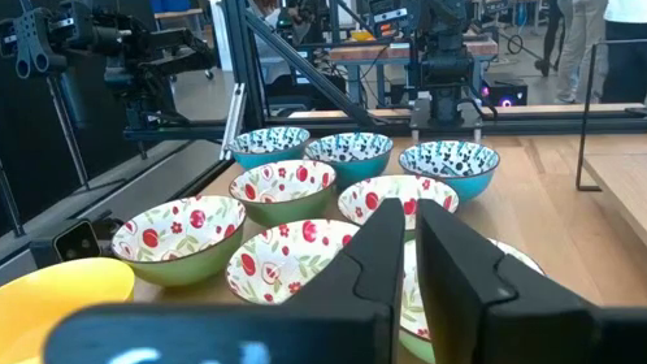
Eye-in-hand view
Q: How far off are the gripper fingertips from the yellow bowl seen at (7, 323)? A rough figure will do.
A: 37 cm
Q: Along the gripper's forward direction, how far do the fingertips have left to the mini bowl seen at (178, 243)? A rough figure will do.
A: 27 cm
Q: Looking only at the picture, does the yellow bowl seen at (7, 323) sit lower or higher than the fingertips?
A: lower
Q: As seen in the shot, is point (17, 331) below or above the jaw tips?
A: below
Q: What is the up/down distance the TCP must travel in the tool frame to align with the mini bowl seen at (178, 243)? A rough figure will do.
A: 18 cm down
